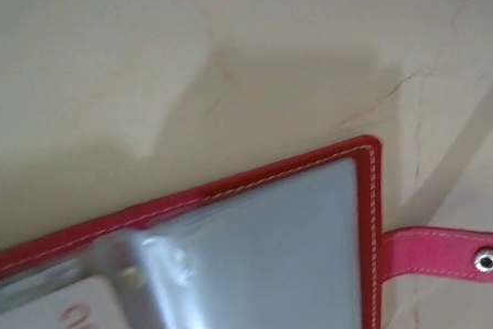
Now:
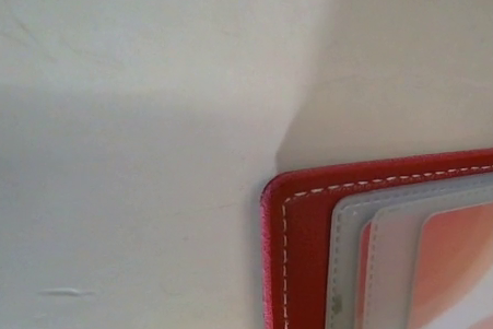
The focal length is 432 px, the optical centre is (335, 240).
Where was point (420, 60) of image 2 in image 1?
out of view
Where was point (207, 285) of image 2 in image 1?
out of view
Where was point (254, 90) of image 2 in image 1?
out of view
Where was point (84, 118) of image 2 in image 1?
out of view
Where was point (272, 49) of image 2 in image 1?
out of view
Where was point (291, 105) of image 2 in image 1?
out of view
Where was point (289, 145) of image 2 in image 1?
out of view
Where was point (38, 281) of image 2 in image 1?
out of view
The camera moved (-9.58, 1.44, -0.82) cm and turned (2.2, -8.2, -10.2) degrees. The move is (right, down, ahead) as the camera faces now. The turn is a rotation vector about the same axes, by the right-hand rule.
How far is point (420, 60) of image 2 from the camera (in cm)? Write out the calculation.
Same point in image 1: out of view, so can't triangulate
Depth ≈ 7.3 cm
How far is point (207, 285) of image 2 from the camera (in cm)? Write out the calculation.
Same point in image 1: out of view, so can't triangulate
Depth ≈ 7.3 cm
